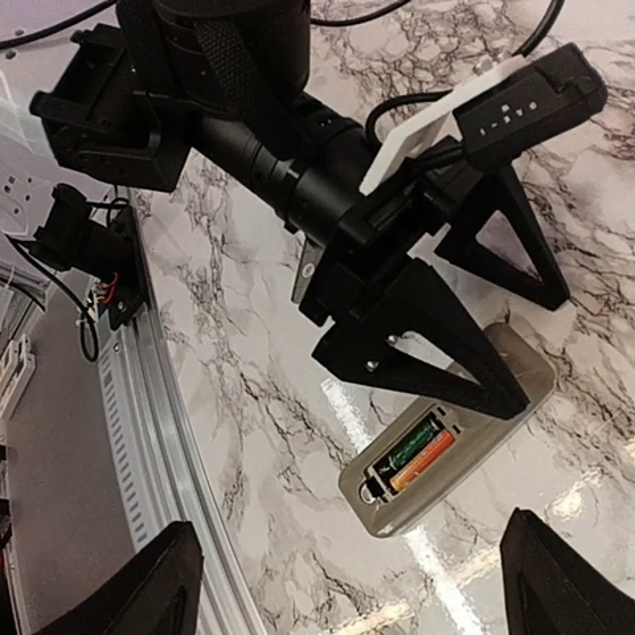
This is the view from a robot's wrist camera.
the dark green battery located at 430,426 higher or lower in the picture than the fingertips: Higher.
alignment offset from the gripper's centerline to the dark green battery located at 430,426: 0.043 meters to the right and 0.067 meters down.
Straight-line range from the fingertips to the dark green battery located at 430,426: 0.143 meters.
